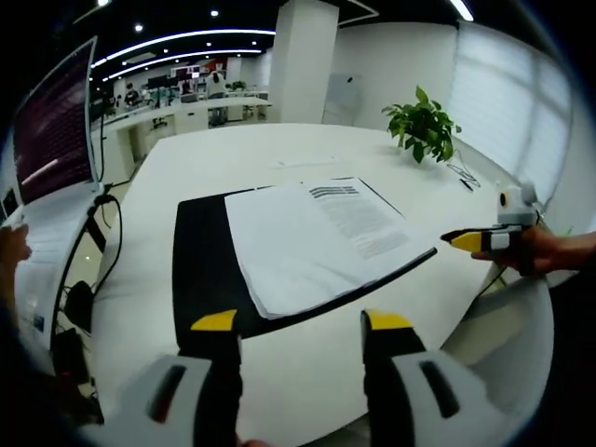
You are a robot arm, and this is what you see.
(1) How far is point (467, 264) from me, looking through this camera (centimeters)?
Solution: 32.8 cm
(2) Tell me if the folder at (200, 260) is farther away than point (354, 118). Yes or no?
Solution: No
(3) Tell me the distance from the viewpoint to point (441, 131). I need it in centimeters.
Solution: 68.0 cm
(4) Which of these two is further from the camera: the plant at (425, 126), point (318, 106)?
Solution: Point (318, 106)
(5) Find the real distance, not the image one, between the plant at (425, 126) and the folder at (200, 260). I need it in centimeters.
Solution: 97.5 cm
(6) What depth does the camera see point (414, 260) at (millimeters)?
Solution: 322 mm
